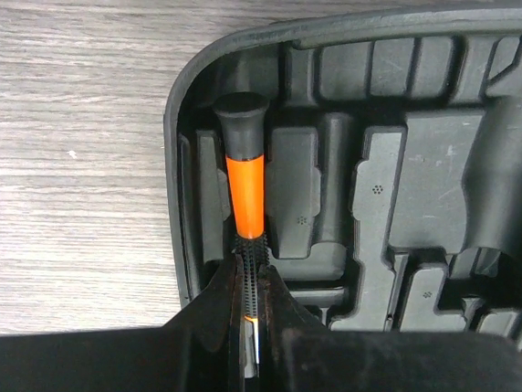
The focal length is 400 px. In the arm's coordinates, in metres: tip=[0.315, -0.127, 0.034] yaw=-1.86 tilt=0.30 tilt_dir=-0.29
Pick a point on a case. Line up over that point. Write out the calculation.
Case: pixel (456, 148)
Spot straight below the gripper: (254, 228)
Offset right in the picture ≈ 0.069 m
Offset up in the picture ≈ 0.046 m
Picture right, in the arm's axes = (cos(yaw), sin(yaw)) = (cos(-1.86), sin(-1.86)) = (-0.285, -0.958)
Picture up, in the arm's axes = (-sin(yaw), cos(yaw)) = (0.958, -0.285)
Move = offset right × picture right + offset up × picture up = 0.069 × (-0.285, -0.958) + 0.046 × (0.958, -0.285) = (0.024, -0.079) m
Goal = tip + move = (0.315, -0.127) + (0.024, -0.079) = (0.339, -0.206) m
Distance to move = √(0.024² + (-0.079)²) = 0.083 m
Lined up already (within 0.02 m)? 0.083 ≥ 0.02, so no
